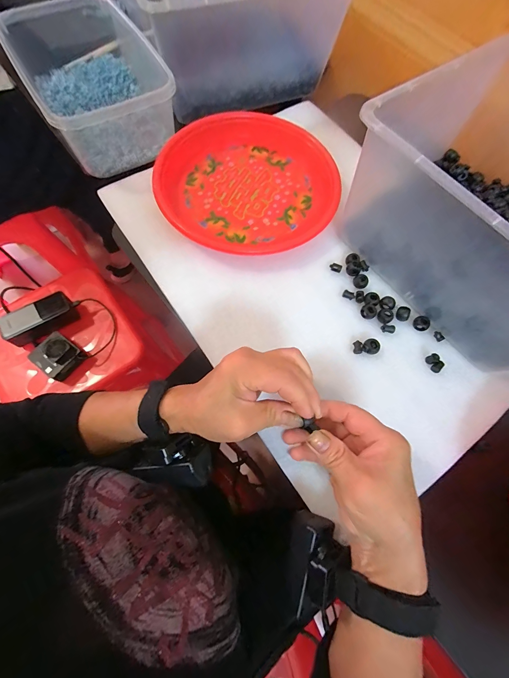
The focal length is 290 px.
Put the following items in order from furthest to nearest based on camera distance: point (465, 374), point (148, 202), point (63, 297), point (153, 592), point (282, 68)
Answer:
point (63, 297) → point (282, 68) → point (148, 202) → point (465, 374) → point (153, 592)

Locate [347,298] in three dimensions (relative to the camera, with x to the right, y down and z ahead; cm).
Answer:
(11.3, -5.0, 35.3)

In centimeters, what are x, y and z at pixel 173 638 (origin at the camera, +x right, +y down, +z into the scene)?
(-5.1, 18.8, 18.2)

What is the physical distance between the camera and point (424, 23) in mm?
412

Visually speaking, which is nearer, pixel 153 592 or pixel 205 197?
pixel 153 592

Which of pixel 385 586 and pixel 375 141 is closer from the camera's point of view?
pixel 385 586

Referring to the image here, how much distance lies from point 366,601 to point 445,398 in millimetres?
209

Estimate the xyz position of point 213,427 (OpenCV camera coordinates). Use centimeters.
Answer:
(-3.2, 6.9, 22.7)

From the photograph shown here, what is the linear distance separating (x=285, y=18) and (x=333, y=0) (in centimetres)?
6.9

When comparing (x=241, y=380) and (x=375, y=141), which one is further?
(x=375, y=141)

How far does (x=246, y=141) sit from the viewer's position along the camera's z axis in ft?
1.40

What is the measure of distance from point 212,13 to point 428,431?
1.750ft

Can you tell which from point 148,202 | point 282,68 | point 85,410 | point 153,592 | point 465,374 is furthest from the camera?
point 282,68

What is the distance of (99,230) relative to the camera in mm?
944

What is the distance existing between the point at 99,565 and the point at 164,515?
5.9 centimetres

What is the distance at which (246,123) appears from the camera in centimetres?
42.0

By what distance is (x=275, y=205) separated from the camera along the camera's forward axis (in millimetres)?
395

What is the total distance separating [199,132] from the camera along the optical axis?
408 millimetres

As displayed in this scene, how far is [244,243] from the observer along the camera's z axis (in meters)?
0.37

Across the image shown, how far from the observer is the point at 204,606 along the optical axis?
0.667ft

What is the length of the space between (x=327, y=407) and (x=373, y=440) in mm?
45

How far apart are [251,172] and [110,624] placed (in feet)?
1.57

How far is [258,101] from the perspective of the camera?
0.48 metres
